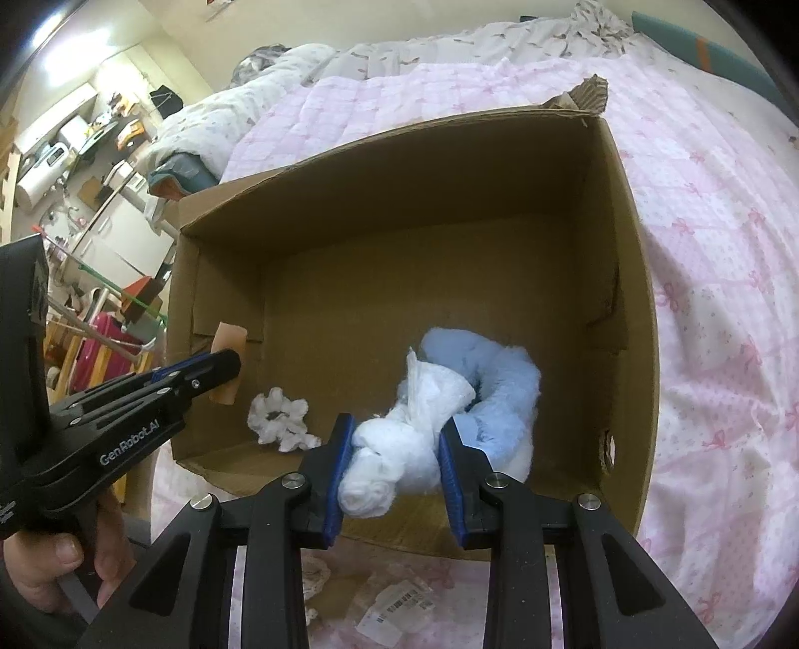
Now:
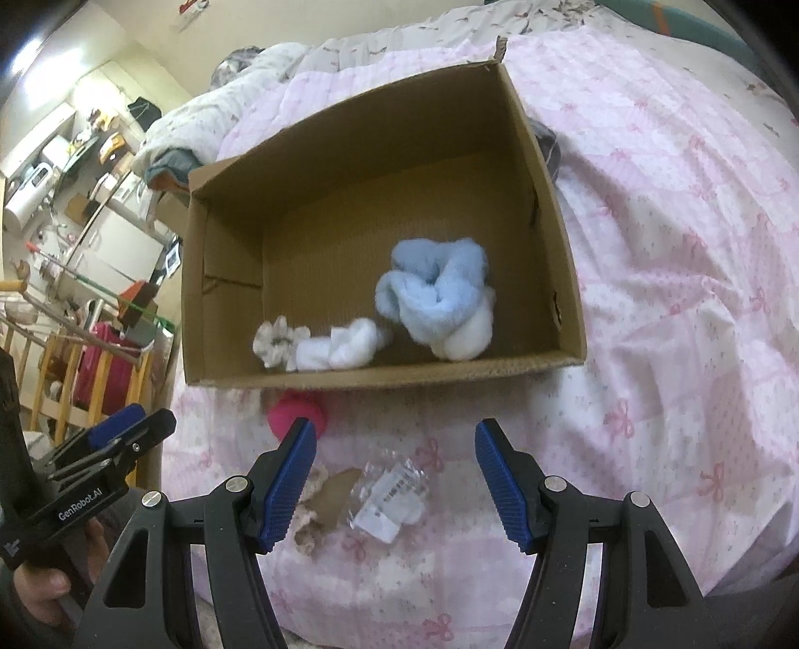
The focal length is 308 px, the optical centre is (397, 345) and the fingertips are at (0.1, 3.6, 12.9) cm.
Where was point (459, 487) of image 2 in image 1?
[465, 605]
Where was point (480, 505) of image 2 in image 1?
[482, 621]
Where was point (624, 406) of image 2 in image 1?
[648, 545]
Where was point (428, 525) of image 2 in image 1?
[429, 630]
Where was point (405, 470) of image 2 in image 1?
[413, 586]
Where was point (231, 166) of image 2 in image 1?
[230, 202]
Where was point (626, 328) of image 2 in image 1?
[666, 451]
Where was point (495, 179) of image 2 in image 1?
[555, 254]
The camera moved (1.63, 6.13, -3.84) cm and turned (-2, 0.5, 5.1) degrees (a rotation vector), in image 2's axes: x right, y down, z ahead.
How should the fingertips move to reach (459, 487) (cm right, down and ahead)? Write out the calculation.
Same point in image 1: (465, 605)
Lens distortion: too large to triangulate
Depth by eye ≈ 18.1 cm
Right of the camera ≈ 4.0 cm
Down from the camera ≈ 9.1 cm
Offset = (right, down, depth) − fingertips = (4.0, 9.1, 18.1) − (0.1, 3.6, 12.9) = (3.9, 5.5, 5.2) cm
Would the fingertips close on that exact spot? no
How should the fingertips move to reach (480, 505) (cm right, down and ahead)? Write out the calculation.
Same point in image 1: (482, 621)
Lens distortion: too large to triangulate
Depth by eye ≈ 17.1 cm
Right of the camera ≈ 5.2 cm
Down from the camera ≈ 10.1 cm
Offset = (right, down, depth) − fingertips = (5.2, 10.1, 17.1) − (0.1, 3.6, 12.9) = (5.1, 6.5, 4.2) cm
Would the fingertips close on that exact spot? no
